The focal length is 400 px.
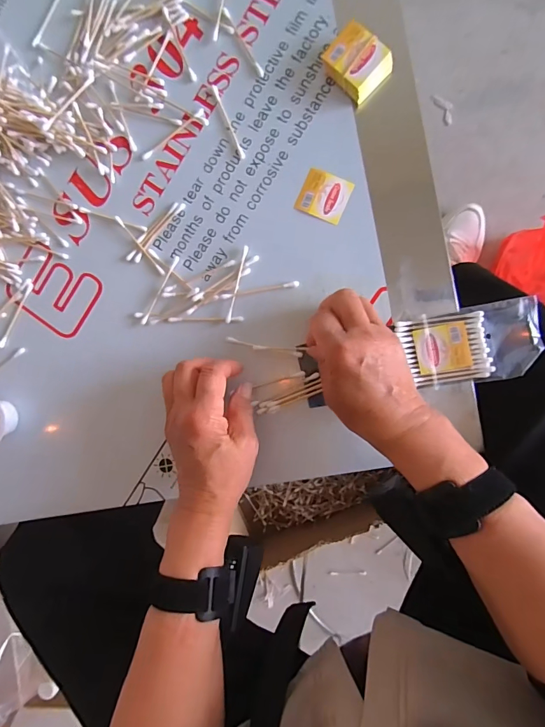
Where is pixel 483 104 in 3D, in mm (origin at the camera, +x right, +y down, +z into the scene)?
(404, -495, 759)

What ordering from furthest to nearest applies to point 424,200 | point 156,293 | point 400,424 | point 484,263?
point 484,263, point 156,293, point 424,200, point 400,424

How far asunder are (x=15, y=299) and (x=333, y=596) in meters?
0.775

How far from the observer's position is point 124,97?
1.259ft

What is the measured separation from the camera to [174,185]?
0.383m

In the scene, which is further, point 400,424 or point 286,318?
point 286,318

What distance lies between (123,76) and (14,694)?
1.097 meters

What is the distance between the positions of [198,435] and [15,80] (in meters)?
0.392

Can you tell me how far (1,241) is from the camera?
40.0cm

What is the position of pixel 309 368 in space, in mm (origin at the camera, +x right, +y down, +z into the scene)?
(35, 4, 369)

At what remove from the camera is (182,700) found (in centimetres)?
25.9

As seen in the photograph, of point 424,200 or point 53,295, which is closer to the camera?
point 424,200

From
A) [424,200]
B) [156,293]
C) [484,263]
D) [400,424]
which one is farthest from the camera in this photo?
[484,263]

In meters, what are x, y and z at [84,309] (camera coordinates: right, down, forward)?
(-0.189, -0.054, 0.400)

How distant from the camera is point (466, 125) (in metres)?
0.766

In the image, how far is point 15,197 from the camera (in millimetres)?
397

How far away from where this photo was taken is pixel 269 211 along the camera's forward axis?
1.221 ft

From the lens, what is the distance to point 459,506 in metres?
0.264

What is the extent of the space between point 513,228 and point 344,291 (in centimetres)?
62.1

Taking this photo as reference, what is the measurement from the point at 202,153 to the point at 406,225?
7.97 inches

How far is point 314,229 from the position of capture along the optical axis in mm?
366

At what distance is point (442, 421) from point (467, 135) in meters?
0.717

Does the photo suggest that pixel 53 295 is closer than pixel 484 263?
Yes
